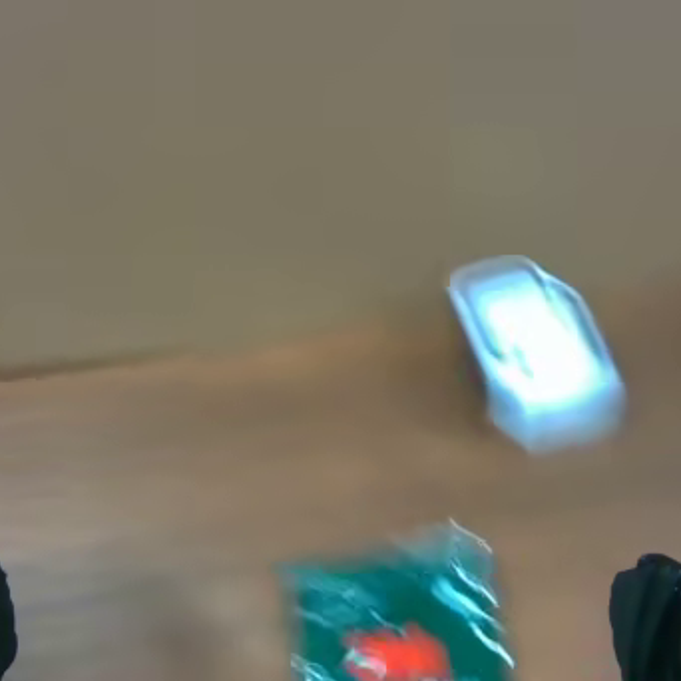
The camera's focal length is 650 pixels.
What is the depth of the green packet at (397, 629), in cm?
45.7
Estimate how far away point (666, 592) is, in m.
0.087
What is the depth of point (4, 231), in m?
0.525
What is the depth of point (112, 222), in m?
0.533
